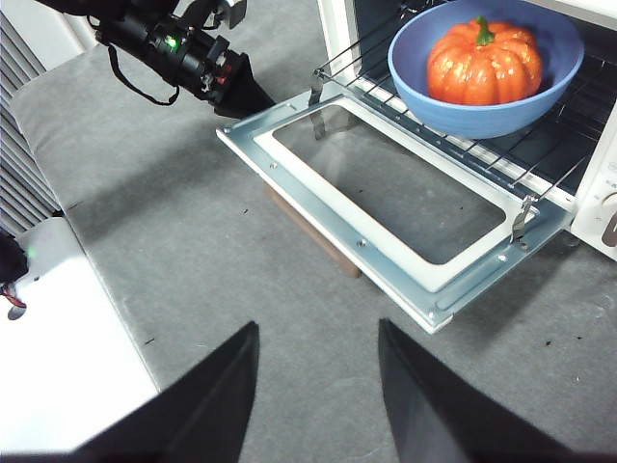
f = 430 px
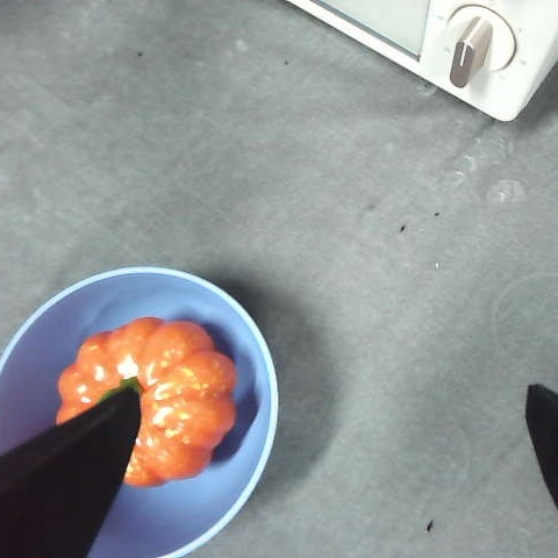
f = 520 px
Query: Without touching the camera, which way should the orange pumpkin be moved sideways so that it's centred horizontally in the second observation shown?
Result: Right.
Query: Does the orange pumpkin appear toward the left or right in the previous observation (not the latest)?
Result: Right.
